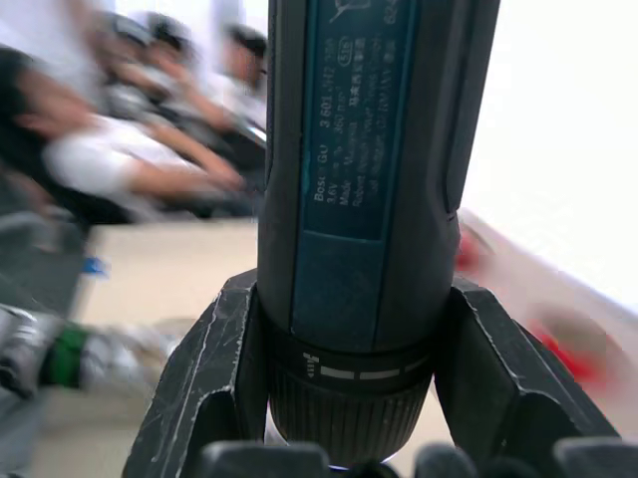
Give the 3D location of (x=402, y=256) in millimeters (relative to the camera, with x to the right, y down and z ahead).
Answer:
(13, 3, 62)

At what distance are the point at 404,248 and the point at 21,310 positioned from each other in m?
0.407

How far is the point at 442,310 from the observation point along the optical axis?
7.3 cm

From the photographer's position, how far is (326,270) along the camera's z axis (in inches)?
2.51

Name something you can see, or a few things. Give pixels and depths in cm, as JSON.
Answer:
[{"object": "electric screwdriver", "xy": [374, 198], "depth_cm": 5.9}]

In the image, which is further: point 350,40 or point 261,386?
point 261,386

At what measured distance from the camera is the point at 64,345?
1.115 feet

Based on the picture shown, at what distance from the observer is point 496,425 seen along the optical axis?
0.061 m

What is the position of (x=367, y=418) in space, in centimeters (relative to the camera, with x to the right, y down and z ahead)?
(0.9, 3.6, 7.6)

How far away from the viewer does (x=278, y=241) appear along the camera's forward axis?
66 mm

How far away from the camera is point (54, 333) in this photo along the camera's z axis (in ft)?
1.126

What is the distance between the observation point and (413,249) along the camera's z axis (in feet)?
0.203

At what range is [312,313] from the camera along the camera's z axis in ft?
0.220

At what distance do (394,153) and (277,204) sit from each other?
0.020 meters

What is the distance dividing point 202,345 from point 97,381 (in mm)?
343

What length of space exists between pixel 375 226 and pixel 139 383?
343 mm

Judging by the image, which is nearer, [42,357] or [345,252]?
[345,252]

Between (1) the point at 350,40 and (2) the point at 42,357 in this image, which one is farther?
(2) the point at 42,357
